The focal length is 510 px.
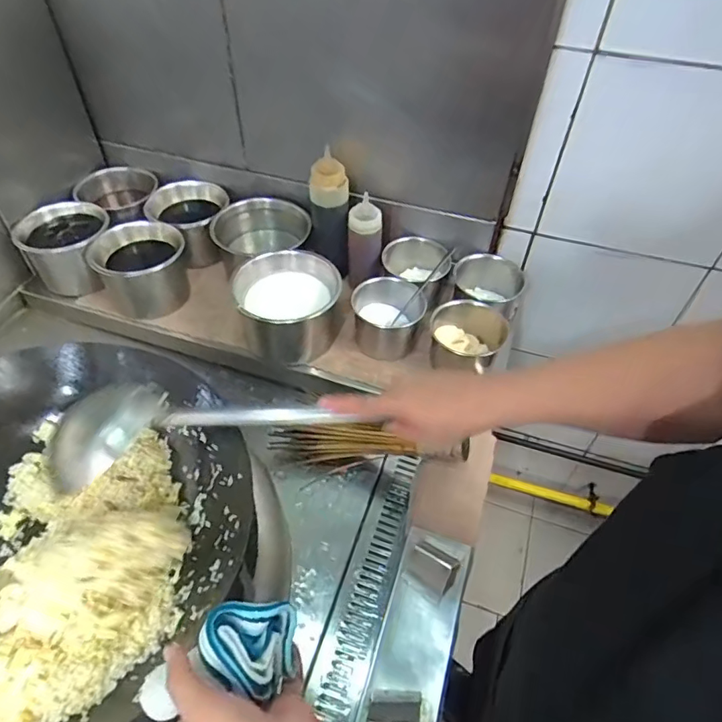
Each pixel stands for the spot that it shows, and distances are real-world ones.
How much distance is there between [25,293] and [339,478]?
675 millimetres

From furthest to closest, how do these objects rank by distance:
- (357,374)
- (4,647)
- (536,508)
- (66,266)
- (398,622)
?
(536,508)
(66,266)
(357,374)
(398,622)
(4,647)

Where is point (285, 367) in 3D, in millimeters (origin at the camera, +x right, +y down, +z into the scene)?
(-125, 11, 840)

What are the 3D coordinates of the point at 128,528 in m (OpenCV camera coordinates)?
(-0.240, 0.173, 0.523)

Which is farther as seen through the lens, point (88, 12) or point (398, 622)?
point (88, 12)

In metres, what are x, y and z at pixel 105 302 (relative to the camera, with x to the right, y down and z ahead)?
(-0.453, -0.103, 0.897)

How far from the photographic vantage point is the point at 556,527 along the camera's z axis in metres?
1.423

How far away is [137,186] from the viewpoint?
1043 mm

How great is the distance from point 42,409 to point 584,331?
0.965 metres

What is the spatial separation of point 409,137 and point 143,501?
731mm

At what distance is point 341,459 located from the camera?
768 mm

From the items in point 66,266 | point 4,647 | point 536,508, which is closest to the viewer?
point 4,647

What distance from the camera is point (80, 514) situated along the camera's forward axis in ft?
1.961

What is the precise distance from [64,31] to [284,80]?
379 mm

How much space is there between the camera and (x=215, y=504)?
1.901ft

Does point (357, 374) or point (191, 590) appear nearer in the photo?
point (191, 590)

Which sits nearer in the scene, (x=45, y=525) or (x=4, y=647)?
(x=4, y=647)

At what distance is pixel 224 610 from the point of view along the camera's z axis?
41.5cm

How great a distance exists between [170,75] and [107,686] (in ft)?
3.013

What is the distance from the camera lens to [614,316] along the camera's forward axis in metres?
1.007

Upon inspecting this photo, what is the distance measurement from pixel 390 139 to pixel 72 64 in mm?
594

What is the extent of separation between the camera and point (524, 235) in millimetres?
913

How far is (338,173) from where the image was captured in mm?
827
